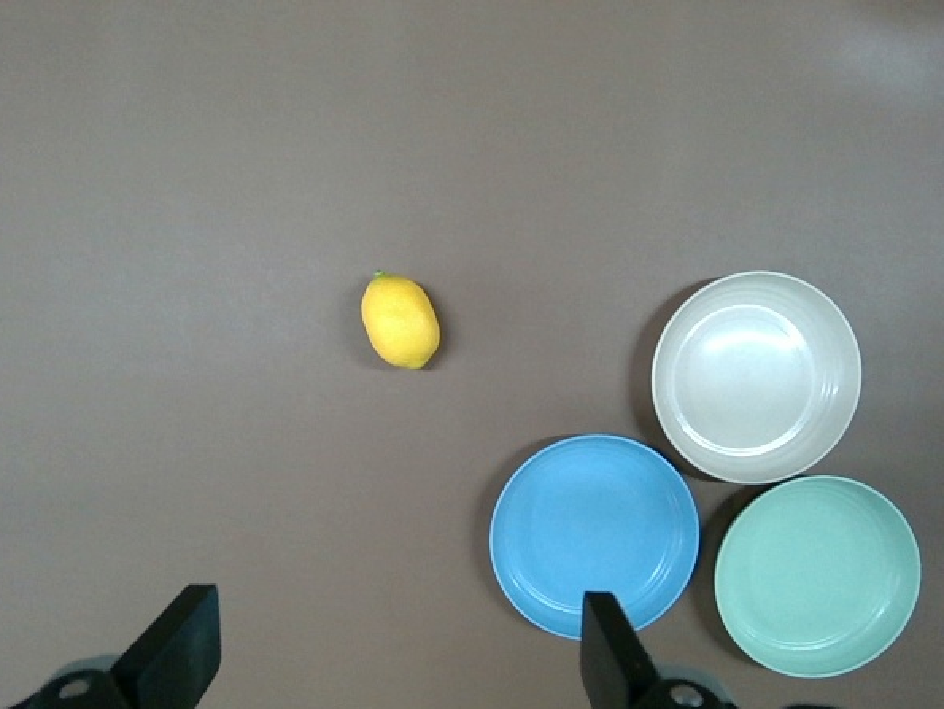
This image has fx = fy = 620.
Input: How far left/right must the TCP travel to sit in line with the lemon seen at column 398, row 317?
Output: Estimate: 26 mm left.
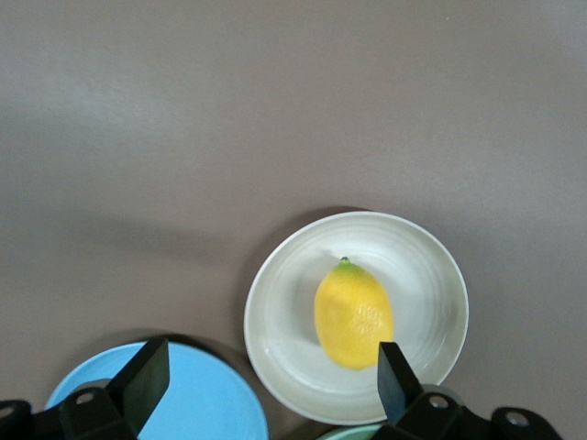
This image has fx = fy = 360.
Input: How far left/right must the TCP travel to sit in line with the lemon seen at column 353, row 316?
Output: Estimate: 54 mm right.
